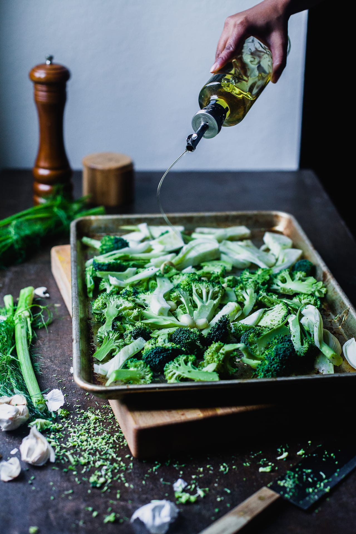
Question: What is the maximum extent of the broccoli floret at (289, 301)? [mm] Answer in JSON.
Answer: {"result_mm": 79}

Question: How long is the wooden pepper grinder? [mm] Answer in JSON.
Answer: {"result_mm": 231}

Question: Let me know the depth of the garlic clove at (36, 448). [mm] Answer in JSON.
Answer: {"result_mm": 802}

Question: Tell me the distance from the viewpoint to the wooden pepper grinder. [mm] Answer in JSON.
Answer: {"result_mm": 1295}

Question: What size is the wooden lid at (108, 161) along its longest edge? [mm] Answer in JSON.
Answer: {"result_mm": 86}

